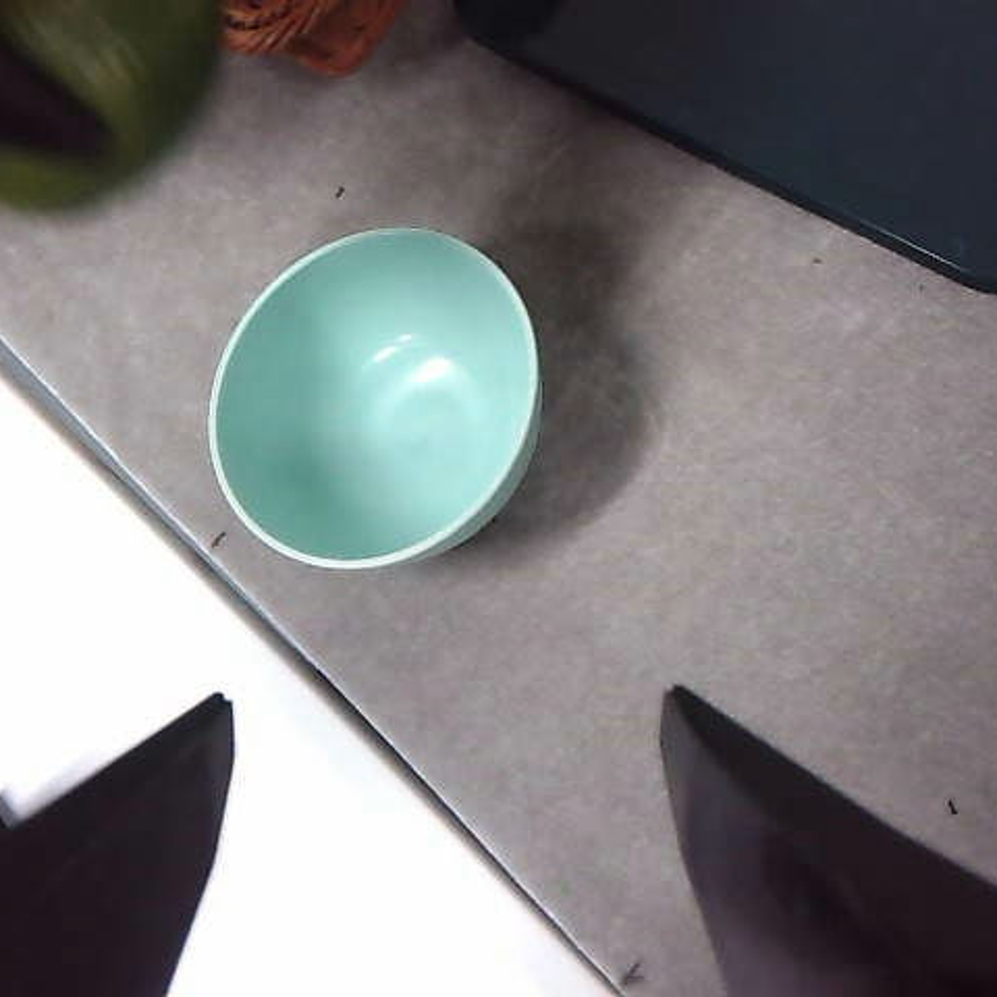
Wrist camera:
lateral correction for the avocado at <96, 94> ... Left.
the bowl at <376, 401> separation from fingertips ... 0.25 meters.
the avocado at <96, 94> forward separation from the fingertips along the approach axis ... 0.05 meters.
Cam view up-or-down from the gripper's centerline for the avocado at <96, 94> ... Up.
